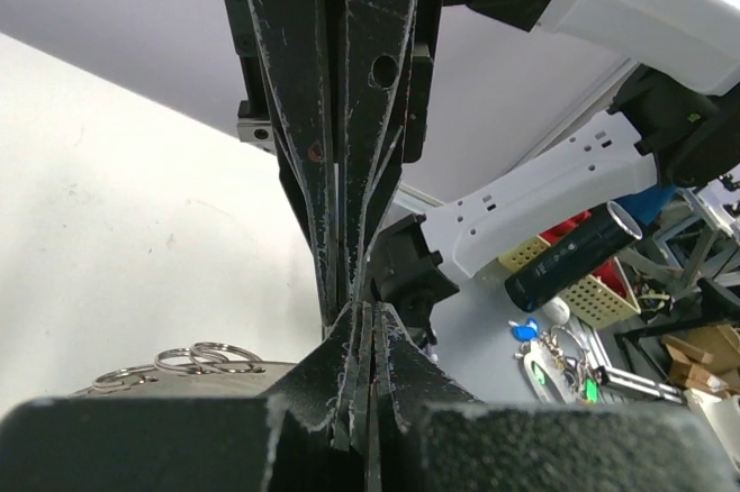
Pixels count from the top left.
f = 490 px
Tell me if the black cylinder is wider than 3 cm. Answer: yes
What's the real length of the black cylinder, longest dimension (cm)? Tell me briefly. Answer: The estimated length of the black cylinder is 21.0 cm.
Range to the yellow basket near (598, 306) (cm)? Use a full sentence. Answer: The distance from the camera to the yellow basket near (598, 306) comes out to 86.0 cm.
